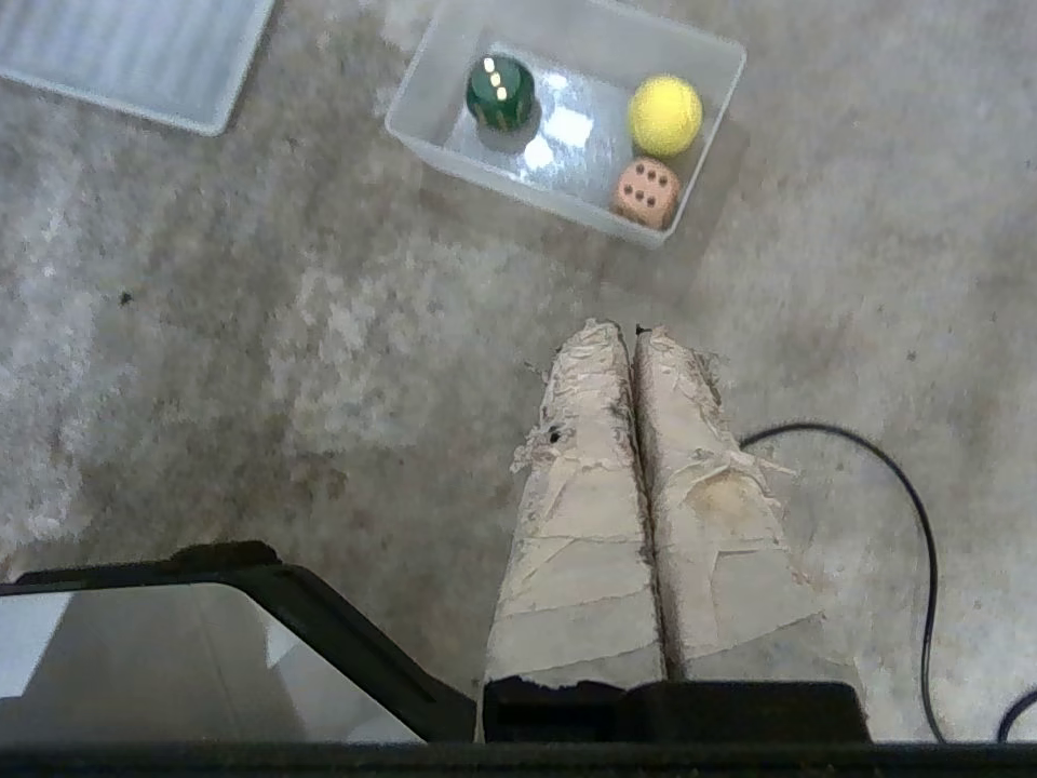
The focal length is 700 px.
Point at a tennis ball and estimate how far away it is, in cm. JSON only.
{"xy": [664, 106], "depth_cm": 58.7}
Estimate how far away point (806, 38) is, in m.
0.648
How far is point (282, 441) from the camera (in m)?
0.643
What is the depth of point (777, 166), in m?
0.636
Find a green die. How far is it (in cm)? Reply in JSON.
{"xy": [501, 79], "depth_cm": 60.5}
